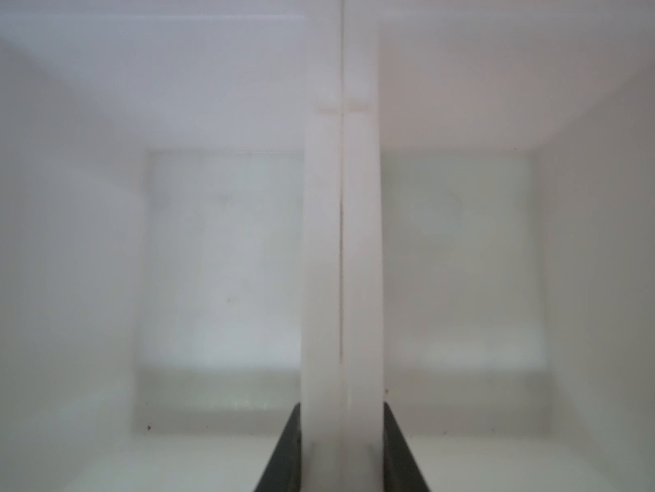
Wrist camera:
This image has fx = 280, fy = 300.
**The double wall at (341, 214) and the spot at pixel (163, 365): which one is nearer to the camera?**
The double wall at (341, 214)

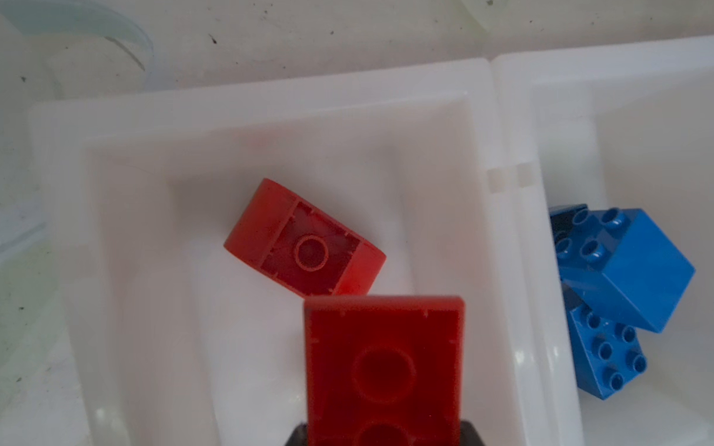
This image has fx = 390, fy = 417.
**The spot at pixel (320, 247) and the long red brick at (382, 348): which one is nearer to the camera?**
The long red brick at (382, 348)

